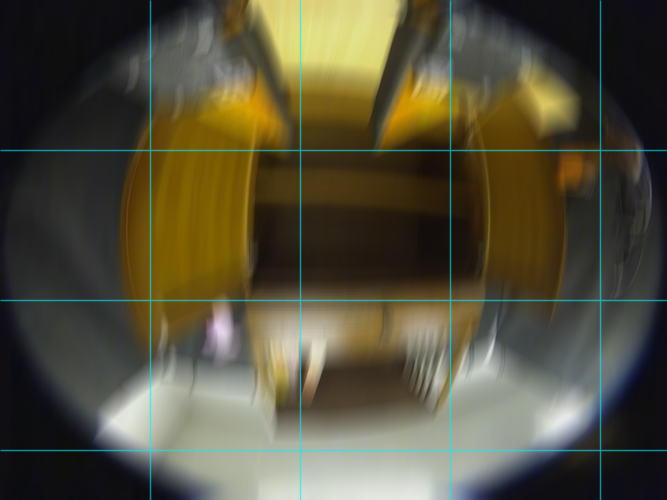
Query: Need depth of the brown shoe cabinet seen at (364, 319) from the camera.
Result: 17.1 inches
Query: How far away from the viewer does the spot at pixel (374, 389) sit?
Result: 29.4 inches
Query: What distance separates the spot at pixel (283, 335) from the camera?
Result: 16.4 inches
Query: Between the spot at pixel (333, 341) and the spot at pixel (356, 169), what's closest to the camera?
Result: the spot at pixel (333, 341)
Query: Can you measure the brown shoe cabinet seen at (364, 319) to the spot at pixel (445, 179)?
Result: 22.2 inches
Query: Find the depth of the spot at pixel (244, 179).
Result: 14.6 inches
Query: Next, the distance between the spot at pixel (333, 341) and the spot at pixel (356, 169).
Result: 27.2 inches
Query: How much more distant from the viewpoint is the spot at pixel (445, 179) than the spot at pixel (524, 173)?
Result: 13.0 inches
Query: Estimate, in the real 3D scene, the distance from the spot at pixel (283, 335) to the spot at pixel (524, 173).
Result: 25.1 inches
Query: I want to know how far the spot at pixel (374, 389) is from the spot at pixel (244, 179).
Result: 37.4 inches
